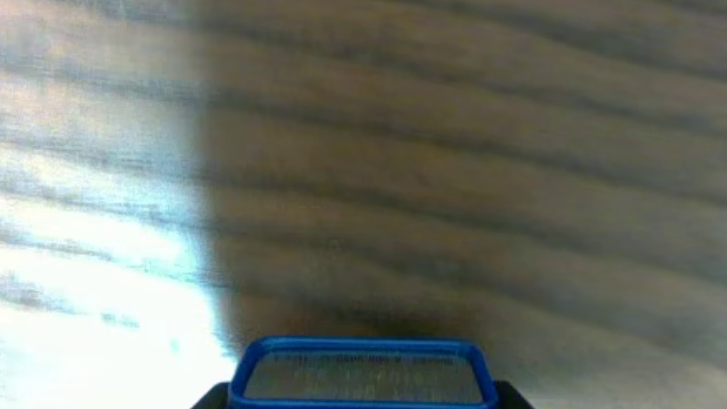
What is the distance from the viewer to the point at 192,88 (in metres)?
0.085

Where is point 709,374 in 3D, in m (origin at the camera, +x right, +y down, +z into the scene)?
(0.066, 0.032, 0.102)

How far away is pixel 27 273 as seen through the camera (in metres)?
0.095

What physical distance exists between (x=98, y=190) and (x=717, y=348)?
0.376 feet

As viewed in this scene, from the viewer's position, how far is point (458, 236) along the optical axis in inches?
3.65

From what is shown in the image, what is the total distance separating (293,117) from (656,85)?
57mm

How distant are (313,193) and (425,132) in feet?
0.068

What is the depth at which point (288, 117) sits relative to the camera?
86 mm

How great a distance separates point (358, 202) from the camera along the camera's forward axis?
91 mm

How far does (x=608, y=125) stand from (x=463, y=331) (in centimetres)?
4.3

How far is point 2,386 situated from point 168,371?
34 mm

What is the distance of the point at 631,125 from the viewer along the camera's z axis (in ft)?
0.285

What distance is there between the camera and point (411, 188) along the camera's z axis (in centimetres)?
9.0

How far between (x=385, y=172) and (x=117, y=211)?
46mm

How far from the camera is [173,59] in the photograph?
0.274 ft

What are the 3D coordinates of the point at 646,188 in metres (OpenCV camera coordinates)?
(0.047, -0.003, 0.090)

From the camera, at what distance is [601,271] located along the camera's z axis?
95 millimetres

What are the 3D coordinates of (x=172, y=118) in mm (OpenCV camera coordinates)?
(-31, -14, 86)
